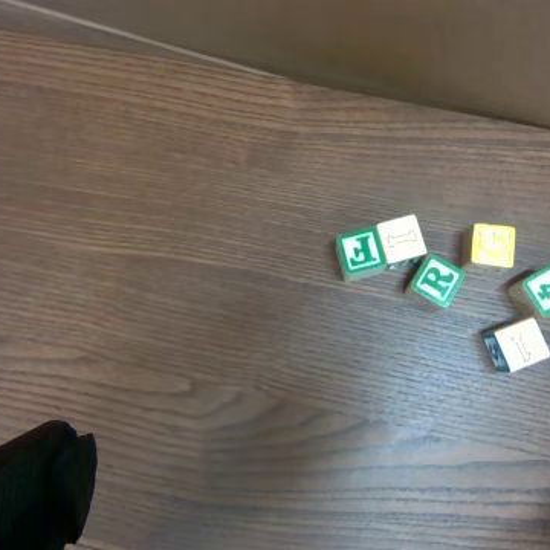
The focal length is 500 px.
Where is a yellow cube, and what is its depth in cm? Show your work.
Pixel: (489, 242)
Edge pixels: (465, 245), (514, 245)
Apparent span = 514 - 465 = 49 px
Actual span ~ 3.5 cm
Depth = focal length * actual span / apparent span = 500 * 3.5 / 49 = 35.7 cm
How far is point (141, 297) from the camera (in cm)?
38.3
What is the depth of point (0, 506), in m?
0.08
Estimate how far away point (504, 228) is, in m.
0.36
